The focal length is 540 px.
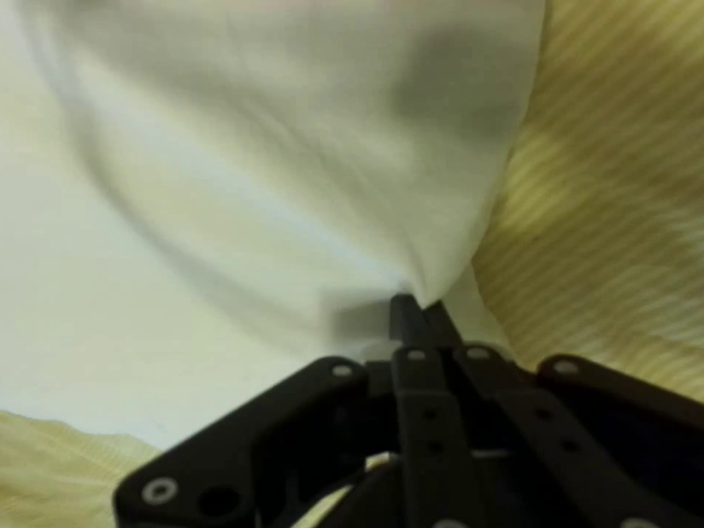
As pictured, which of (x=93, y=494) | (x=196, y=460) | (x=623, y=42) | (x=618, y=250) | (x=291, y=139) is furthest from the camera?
(x=93, y=494)

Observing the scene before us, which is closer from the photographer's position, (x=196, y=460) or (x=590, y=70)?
(x=196, y=460)

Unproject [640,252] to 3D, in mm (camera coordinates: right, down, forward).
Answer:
(149, -6, 287)

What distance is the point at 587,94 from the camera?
0.868 feet

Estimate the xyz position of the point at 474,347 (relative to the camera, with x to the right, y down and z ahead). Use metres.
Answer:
(0.029, 0.020, 0.131)

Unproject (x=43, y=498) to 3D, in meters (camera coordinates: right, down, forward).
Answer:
(-0.443, 0.337, 0.748)

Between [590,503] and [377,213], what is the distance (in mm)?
118

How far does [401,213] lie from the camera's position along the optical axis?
0.592 ft

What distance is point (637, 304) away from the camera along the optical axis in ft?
0.984

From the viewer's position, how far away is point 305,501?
0.365ft

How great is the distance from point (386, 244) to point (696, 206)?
181 millimetres

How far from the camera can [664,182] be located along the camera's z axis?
0.269 meters

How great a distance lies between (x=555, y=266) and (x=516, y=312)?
0.123 feet

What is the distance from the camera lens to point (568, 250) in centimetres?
30.0

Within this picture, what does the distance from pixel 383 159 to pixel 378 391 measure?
0.087 metres

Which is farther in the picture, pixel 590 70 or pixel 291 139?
pixel 590 70

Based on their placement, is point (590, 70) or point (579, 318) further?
point (579, 318)

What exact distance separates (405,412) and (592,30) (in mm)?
226

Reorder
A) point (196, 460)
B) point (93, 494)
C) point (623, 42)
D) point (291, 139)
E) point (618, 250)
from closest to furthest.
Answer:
point (196, 460) < point (291, 139) < point (623, 42) < point (618, 250) < point (93, 494)

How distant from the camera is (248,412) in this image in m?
0.105

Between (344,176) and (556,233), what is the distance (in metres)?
0.163

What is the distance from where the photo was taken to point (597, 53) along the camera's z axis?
10.08 inches

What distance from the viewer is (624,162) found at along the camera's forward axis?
27.1 cm
